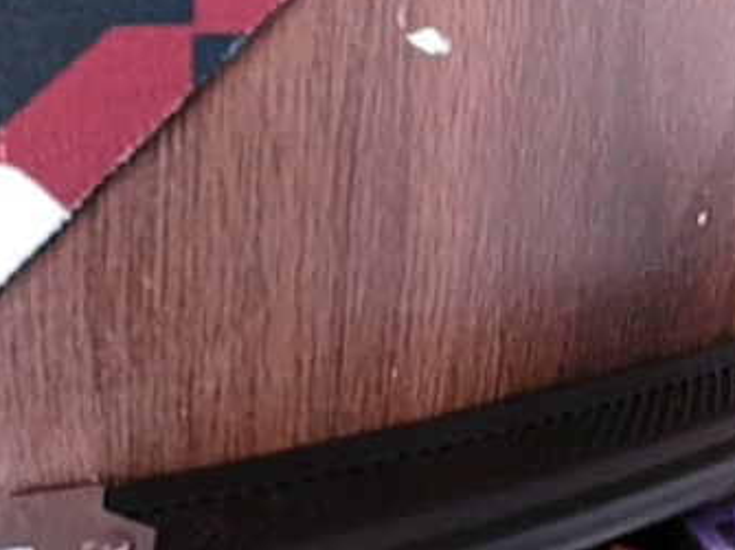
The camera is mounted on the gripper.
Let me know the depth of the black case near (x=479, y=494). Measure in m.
Approx. 0.078 meters.
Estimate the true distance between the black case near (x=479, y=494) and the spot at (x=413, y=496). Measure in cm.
Approx. 0.7 centimeters.
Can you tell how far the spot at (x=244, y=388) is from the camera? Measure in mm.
Approx. 91 millimeters.
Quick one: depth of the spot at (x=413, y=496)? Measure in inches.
Approx. 3.1 inches.
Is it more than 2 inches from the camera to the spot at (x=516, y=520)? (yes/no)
Yes.
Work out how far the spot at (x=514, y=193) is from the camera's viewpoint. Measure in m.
Approx. 0.097 meters.
